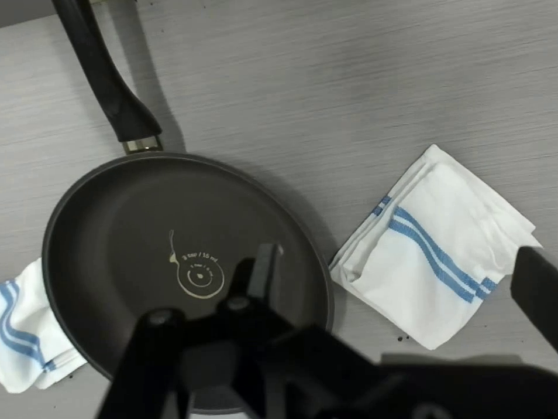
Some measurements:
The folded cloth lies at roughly 0.434 m from the camera.
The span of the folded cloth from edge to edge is 0.176 m.
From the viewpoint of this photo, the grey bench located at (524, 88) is 0.390 m away.
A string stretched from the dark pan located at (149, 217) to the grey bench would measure 0.406 m.
